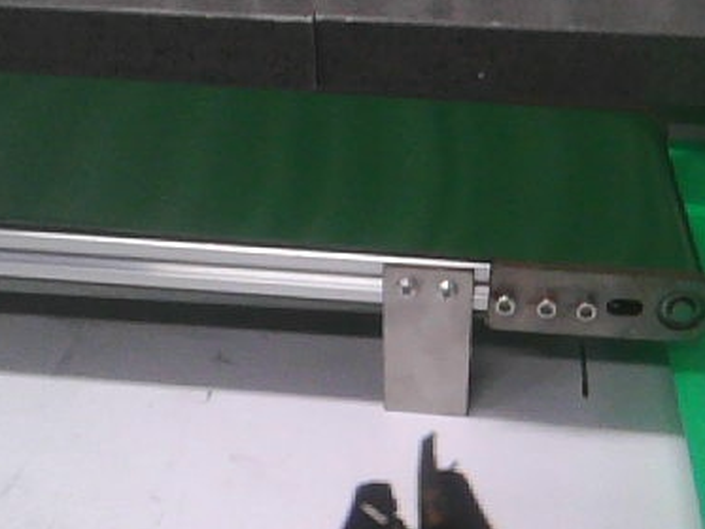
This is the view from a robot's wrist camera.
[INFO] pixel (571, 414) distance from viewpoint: 37 cm.
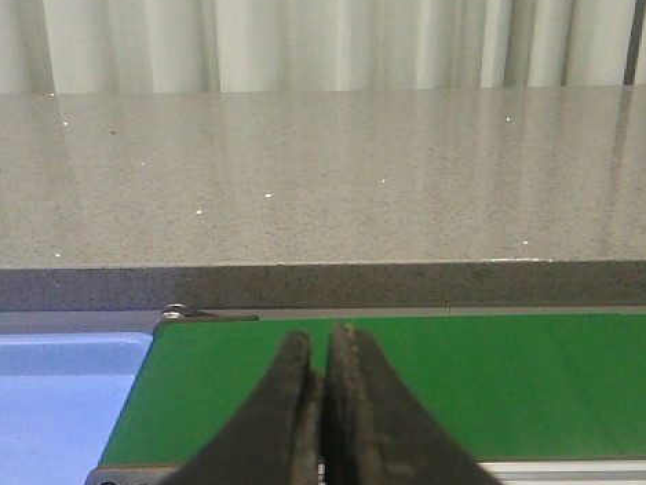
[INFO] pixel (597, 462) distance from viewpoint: 38 cm.
